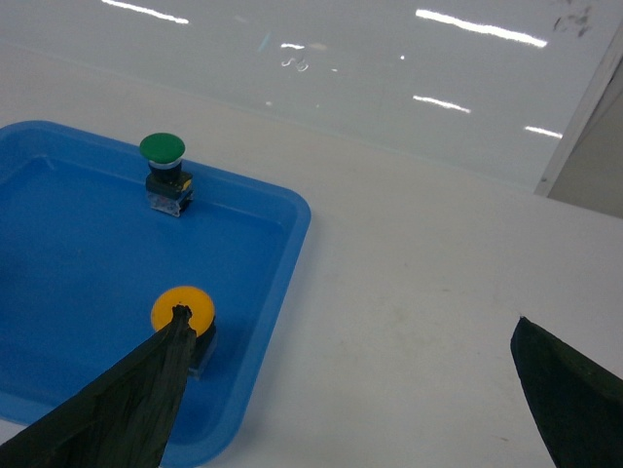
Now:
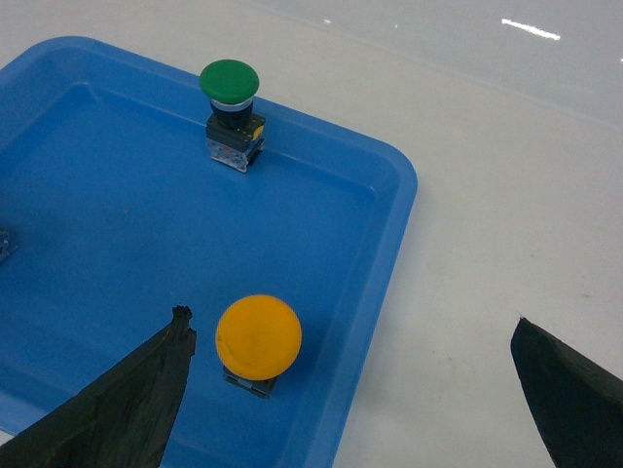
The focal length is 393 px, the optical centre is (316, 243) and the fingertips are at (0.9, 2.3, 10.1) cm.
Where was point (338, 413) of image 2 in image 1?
[248, 378]
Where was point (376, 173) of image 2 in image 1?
[281, 211]
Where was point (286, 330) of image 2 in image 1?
[203, 307]
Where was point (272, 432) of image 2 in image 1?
[203, 407]
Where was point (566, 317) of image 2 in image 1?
[431, 306]
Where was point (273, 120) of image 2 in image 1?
[199, 176]
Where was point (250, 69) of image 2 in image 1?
[178, 138]
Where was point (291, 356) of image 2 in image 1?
[206, 324]
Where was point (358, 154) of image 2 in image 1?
[266, 198]
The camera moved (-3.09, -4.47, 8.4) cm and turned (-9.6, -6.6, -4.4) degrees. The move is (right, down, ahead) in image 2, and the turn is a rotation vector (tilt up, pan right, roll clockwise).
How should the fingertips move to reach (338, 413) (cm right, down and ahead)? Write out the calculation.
Same point in image 1: (248, 378)
Lens distortion: small
With the camera's turn undone = (248, 378) rotated by (9.6, 6.6, 4.4) degrees = (289, 303)
Parallax in y = 303 - 413 = -110 px
Pixels from centre = 303 - 243 = 60 px
Depth = (focal length * move down - pixels from centre * move ahead) / parallax = (393 * (-4.47) - 60 * 8.4) / (-110) = (-1756.71 - 504) / (-110) = -2260.71 / (-110) = 20.6 cm
Right of the camera = (x - centre x) * depth / focal length = (338 - 316) * 20.6 / 393 = 1.2 cm
Down from the camera = (y - centre y) * depth / focal length = (413 - 243) * 20.6 / 393 = 8.9 cm
Offset = (right, down, depth) - fingertips = (1.2, 8.9, 20.6) - (0.9, 2.3, 10.1) = (0.3, 6.6, 10.5) cm
Would the fingertips close on that exact spot? no
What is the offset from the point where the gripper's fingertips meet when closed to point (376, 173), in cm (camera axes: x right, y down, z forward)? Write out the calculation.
Same point in image 1: (281, 211)
Lens distortion: small
With the camera's turn undone = (281, 211) rotated by (9.6, 6.6, 4.4) degrees = (331, 142)
Parallax in x = 331 - 376 = -45 px
Pixels from centre = 331 - 316 = 15 px
Depth = (focal length * move right - pixels from centre * move ahead) / parallax = (393 * (-3.09) - 15 * 8.4) / (-45) = (-1214.37 - 126) / (-45) = -1340.37 / (-45) = 29.8 cm
Right of the camera = (x - centre x) * depth / focal length = (376 - 316) * 29.8 / 393 = 4.5 cm
Down from the camera = (y - centre y) * depth / focal length = (173 - 243) * 29.8 / 393 = -5.3 cm
Offset = (right, down, depth) - fingertips = (4.5, -5.3, 29.8) - (0.9, 2.3, 10.1) = (3.6, -7.6, 19.7) cm
Would the fingertips close on that exact spot? no
